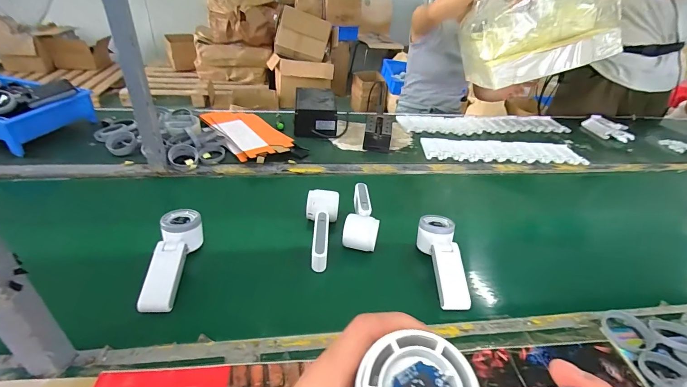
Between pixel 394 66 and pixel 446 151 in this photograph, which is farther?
pixel 394 66

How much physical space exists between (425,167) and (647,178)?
3.087ft

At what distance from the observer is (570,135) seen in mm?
1056

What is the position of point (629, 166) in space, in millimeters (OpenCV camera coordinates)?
(762, -72, 916)

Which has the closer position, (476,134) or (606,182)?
(476,134)

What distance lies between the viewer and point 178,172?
2.440 ft

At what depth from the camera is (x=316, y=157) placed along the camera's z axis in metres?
0.83

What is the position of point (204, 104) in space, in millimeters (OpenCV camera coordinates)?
(-1078, -693, 2621)

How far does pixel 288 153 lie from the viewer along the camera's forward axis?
2.651 feet

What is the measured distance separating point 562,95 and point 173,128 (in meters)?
1.30

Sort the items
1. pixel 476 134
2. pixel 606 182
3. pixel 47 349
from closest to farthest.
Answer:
pixel 47 349 < pixel 476 134 < pixel 606 182

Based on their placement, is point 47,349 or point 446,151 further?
point 446,151

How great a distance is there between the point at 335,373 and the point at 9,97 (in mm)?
926

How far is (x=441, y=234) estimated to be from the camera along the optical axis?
0.57 meters

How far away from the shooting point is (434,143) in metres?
0.91

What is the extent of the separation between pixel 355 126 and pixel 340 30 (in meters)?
1.93

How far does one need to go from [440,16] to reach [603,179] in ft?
2.96

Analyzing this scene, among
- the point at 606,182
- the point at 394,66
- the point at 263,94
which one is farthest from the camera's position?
the point at 394,66

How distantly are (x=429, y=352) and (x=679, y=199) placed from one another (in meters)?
1.49

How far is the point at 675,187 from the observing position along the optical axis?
3.868ft

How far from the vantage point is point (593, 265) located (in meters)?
1.40

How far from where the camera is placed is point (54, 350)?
1.209 ft

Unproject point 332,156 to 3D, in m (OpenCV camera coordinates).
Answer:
(-0.027, -0.091, 0.844)
